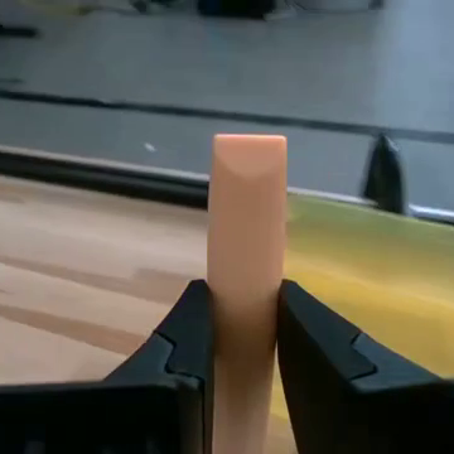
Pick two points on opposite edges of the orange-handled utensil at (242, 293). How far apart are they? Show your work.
Physical size ≈ 1.5 cm
Opposite edges: (210, 293), (276, 295)
Apparent size = √((276 − 210)² + (295 − 293)²) = 66 px
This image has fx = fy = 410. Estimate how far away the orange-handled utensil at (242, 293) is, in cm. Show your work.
Depth = focal length × physical size ÷ apparent size = 410 × 1.5 ÷ 66 = 9.3 cm
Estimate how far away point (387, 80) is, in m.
2.007
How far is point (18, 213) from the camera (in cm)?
38.6
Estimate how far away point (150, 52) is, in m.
2.495
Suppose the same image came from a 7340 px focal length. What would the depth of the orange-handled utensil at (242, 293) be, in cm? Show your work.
Depth = focal length × physical size ÷ apparent size = 7340 × 1.5 ÷ 66 = 166.8 cm
